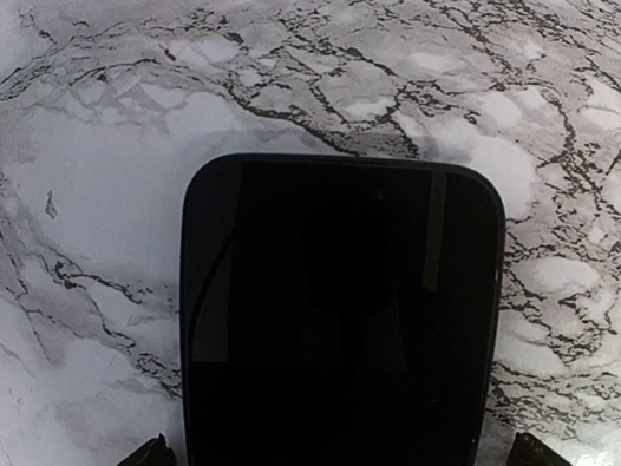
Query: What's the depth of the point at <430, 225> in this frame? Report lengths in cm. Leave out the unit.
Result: 8.3
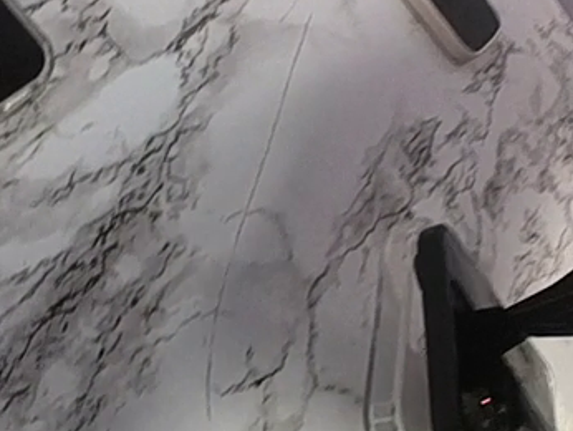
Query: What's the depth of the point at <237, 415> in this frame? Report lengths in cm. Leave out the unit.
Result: 17.4
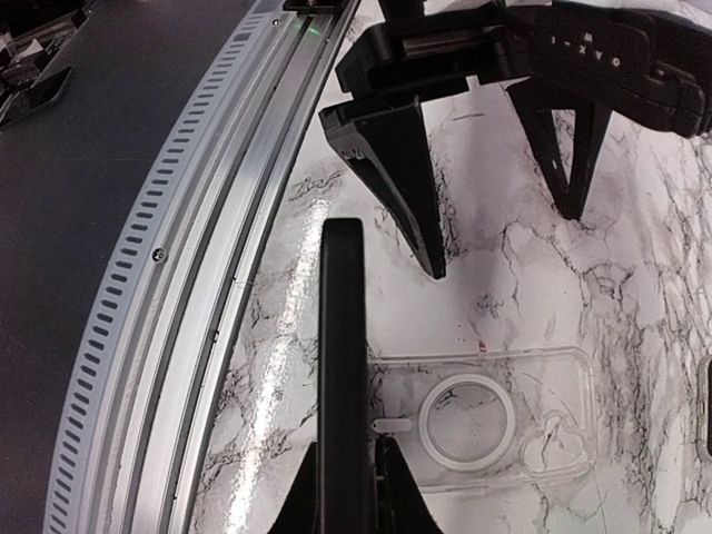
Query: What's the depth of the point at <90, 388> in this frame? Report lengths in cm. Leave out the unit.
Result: 22.7
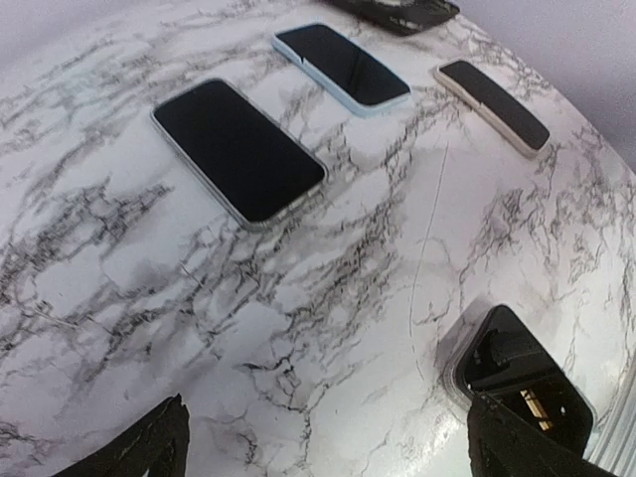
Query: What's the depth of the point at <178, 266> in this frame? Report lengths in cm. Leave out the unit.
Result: 20.0
